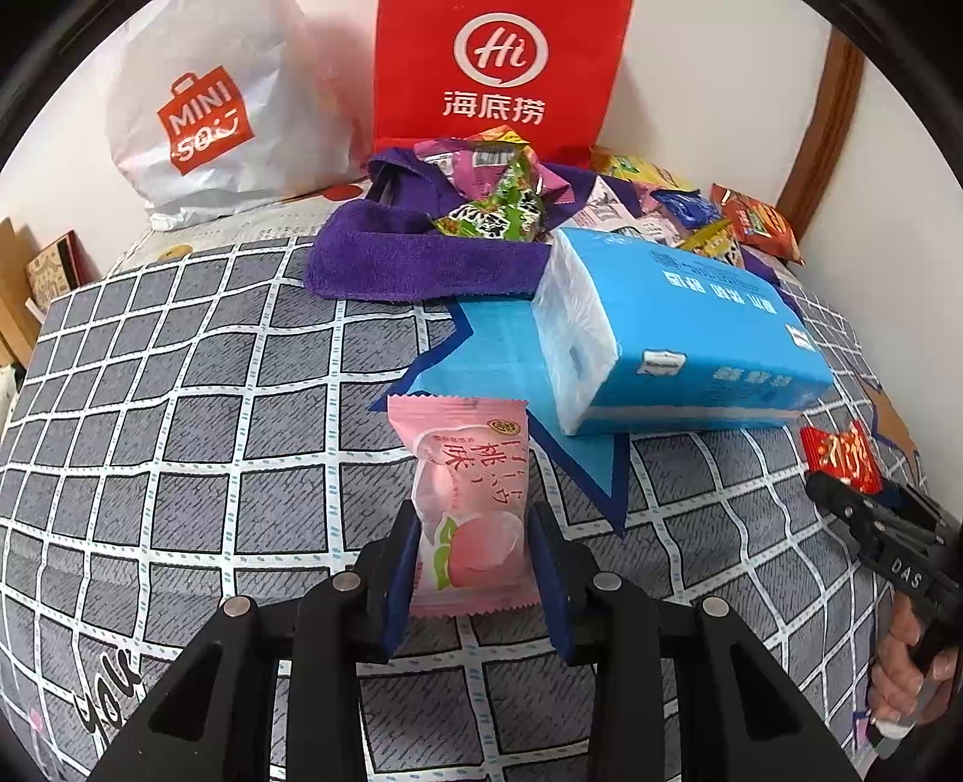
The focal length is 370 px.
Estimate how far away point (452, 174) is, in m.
0.248
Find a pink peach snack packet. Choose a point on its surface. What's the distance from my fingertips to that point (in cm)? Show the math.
Where the fingertips would meet: at (473, 514), depth ≈ 13.1 cm
Pink peach snack packet: at (470, 499), depth ≈ 10.0 cm
Forward = object depth - fingertip depth = 10.0 - 13.1 = -3.1 cm
Right of the fingertips ≈ -0.1 cm
Down from the fingertips ≈ -1.2 cm
Straight-line distance = sqrt(forward^2 + right^2 + down^2) = sqrt((-3.1)^2 + (-0.1)^2 + (-1.2)^2) = 3.3 cm
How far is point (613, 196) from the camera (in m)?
0.265
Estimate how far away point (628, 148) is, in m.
0.377
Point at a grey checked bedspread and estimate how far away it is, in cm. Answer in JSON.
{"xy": [180, 421], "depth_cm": 13.0}
